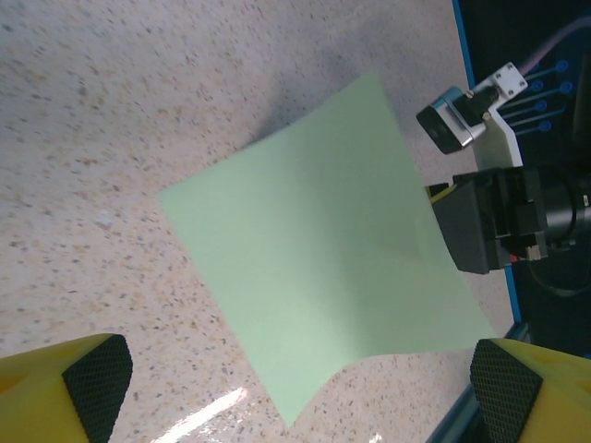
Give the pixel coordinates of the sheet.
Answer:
[322,267]

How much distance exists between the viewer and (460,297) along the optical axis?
223mm

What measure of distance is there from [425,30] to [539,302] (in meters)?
0.523

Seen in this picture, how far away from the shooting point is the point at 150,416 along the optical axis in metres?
0.195

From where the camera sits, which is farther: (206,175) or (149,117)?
(206,175)

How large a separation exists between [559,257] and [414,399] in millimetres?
436

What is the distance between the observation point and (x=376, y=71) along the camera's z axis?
0.418 metres

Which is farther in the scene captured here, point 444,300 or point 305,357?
point 305,357

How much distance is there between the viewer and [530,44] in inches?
24.25

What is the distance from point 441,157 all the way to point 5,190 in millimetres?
500

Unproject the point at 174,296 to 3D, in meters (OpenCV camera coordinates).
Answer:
(-0.071, 0.045, 0.213)

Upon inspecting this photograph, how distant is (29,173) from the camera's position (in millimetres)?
170

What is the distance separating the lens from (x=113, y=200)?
0.643 feet

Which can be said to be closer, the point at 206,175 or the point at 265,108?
the point at 206,175

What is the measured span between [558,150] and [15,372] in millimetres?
760

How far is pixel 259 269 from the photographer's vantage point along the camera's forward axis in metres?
0.244

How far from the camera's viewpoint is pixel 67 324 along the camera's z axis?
17.3 centimetres

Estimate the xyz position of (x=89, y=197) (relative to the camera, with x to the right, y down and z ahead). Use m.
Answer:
(-0.108, -0.012, 0.188)
